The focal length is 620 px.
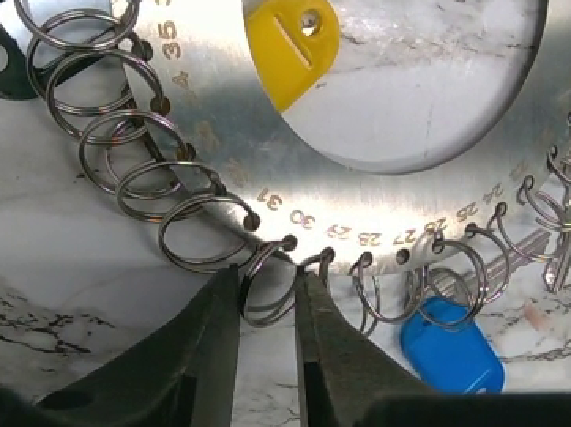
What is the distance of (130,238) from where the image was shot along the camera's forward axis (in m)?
0.14

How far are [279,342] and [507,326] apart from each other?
7.6cm

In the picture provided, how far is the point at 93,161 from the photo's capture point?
134 mm

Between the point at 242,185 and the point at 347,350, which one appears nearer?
the point at 347,350

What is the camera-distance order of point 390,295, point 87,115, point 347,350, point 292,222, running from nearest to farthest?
1. point 347,350
2. point 87,115
3. point 292,222
4. point 390,295

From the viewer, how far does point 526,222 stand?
0.600 ft

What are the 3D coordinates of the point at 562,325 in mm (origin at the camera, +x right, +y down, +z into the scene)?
(90, 37, 200)

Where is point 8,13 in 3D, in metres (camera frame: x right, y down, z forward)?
(-0.054, -0.039, 0.120)

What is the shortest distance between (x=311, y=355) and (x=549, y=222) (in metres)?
0.12

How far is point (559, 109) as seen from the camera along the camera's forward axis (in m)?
0.17

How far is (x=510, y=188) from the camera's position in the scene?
17.2 centimetres

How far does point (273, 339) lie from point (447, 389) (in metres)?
0.06

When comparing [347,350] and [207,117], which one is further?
[207,117]

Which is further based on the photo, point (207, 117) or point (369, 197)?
point (369, 197)

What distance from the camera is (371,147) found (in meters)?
0.16

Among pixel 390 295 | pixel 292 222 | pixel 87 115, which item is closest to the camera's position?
pixel 87 115

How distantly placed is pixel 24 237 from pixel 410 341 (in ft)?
0.34

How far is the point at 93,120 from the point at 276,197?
0.04 meters

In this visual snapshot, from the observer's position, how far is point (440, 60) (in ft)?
0.52

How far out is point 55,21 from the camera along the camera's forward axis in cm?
12.2

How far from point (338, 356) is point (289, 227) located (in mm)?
60

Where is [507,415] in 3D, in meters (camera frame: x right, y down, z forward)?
(0.012, 0.011, 0.033)

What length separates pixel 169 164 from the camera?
0.14 meters
